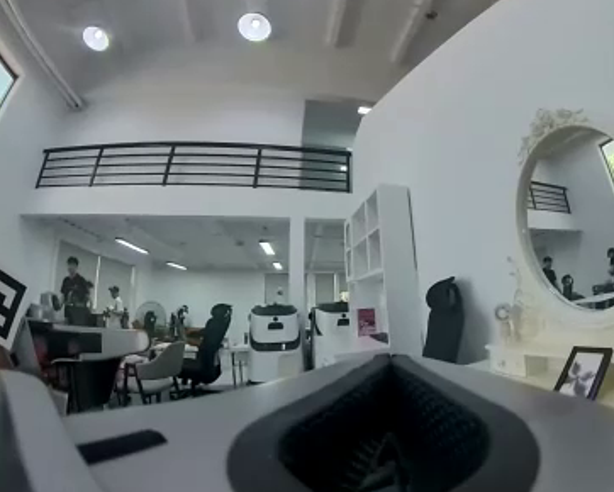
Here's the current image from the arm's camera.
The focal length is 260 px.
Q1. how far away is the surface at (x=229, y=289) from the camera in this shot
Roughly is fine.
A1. about 600cm

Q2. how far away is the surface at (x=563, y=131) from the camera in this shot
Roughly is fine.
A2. about 48cm

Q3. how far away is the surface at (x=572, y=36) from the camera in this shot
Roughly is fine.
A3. about 38cm

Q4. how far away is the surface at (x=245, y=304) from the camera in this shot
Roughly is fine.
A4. about 587cm

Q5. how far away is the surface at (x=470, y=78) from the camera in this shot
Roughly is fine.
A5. about 98cm

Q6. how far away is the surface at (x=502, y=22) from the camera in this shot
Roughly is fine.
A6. about 68cm

